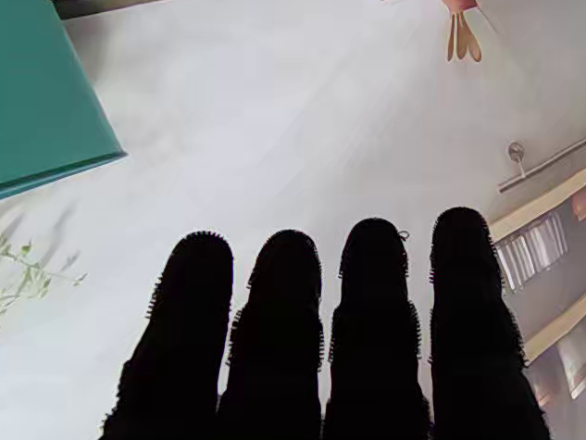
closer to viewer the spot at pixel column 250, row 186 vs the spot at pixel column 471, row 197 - The spot at pixel column 250, row 186
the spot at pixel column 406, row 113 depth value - 70.3 cm
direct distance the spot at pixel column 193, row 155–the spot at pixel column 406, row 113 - 30.1 cm
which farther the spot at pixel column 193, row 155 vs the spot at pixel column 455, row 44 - The spot at pixel column 455, row 44
